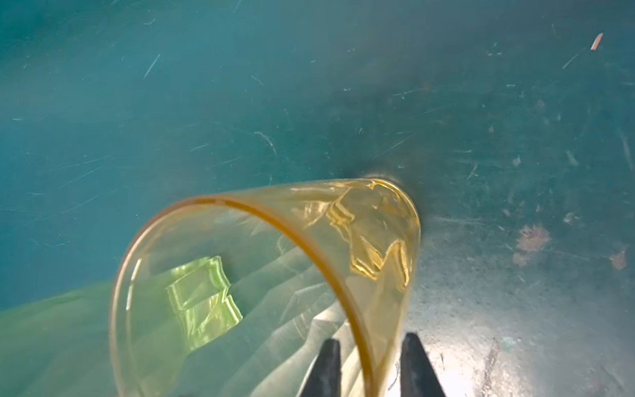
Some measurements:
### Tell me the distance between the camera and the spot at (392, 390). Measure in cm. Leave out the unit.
23

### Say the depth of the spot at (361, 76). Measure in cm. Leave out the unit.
21

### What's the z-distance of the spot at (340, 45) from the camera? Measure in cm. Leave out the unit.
21

